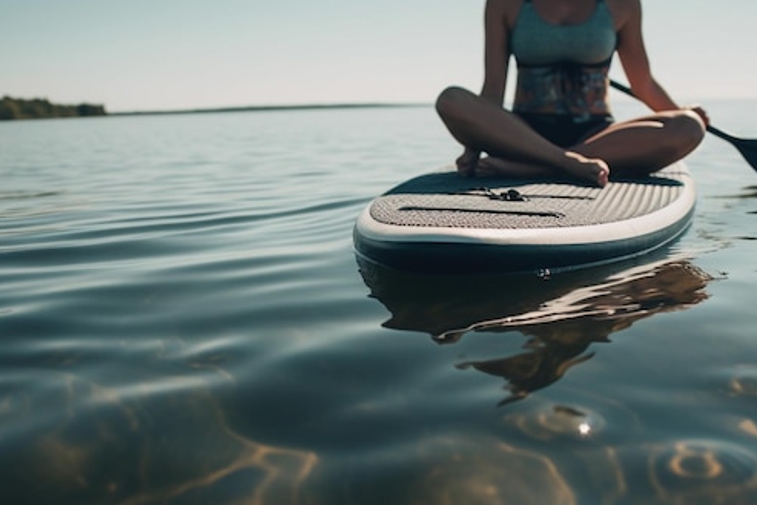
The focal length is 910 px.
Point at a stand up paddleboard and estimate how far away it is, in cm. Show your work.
Position in the image: (521, 221)
Opposite edges: (355, 234), (690, 212)
Span in the image = √((690 − 355)² + (234 − 212)²) = 336 px
Actual span ≈ 77.2 cm
Distance = focal length × actual span / span in the image = 910 × 77.2 / 336 = 209.1 cm
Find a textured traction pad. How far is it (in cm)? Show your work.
Position in the image: (521, 214)
Opposite edges: (373, 204), (680, 192)
Span in the image = √((680 − 373)² + (204 − 192)²) = 307 px
Actual span ≈ 76.4 cm
Distance = focal length × actual span / span in the image = 910 × 76.4 / 307 = 226.5 cm
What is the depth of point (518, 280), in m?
2.000
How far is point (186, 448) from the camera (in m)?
1.366
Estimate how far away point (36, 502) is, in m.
1.267
